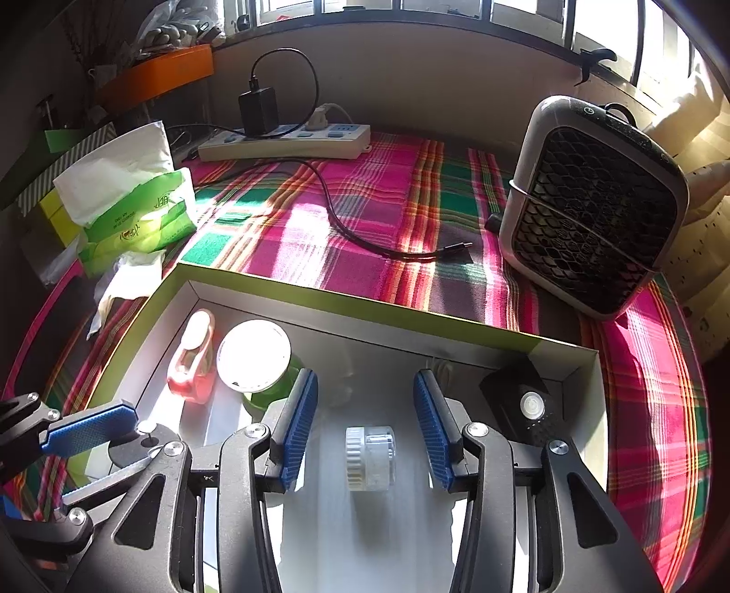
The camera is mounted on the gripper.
The distance between the lens and pixel <167, 188> is 19.9 centimeters.
From where the picture was taken, pixel <302, 314> is about 14.5 centimeters away.
Pixel <263, 96> sits 27.8 centimeters from the camera.
The estimated depth of pixel <576, 143> from the camera is 9.8 centimeters.
